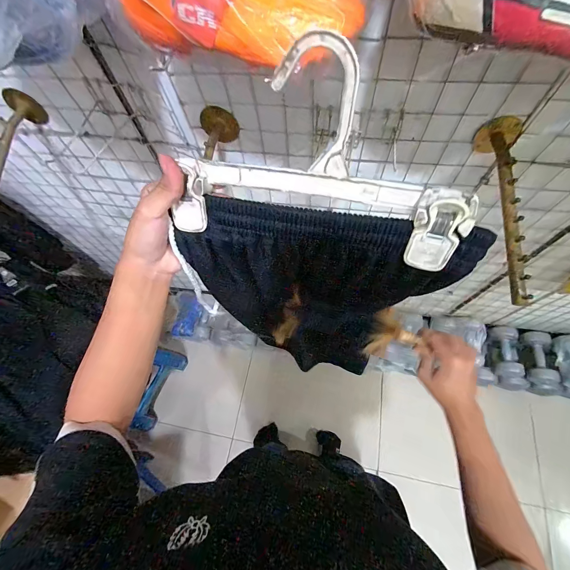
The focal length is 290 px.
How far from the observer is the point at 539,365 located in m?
1.157

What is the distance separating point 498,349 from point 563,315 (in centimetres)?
25.6

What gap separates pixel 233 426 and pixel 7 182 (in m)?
1.168

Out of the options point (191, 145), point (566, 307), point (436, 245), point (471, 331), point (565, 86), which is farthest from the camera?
point (471, 331)

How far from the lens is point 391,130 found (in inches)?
20.26

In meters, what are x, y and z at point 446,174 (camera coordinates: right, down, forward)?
(0.328, -0.224, 0.588)

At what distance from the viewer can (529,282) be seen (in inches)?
36.42

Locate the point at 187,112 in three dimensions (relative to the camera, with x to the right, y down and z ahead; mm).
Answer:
(-186, -330, 554)

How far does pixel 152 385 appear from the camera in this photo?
1189 millimetres

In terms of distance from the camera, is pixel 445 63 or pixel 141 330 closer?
pixel 141 330

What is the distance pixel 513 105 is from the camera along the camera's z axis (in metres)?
0.452

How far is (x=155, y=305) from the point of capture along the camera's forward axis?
304 mm

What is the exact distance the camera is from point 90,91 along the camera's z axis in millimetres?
540

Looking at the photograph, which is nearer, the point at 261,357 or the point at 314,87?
the point at 314,87

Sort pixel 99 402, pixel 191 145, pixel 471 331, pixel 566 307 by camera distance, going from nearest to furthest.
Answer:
pixel 99 402, pixel 191 145, pixel 566 307, pixel 471 331

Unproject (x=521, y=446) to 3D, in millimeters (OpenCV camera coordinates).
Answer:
(942, 643, 1154)

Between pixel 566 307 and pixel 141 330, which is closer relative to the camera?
pixel 141 330

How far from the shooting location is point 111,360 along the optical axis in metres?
0.301

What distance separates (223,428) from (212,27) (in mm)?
1335

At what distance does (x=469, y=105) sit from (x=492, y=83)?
38mm

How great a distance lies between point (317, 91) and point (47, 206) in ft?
3.166

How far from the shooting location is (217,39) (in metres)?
0.281

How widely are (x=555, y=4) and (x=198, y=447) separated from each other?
1.428 m
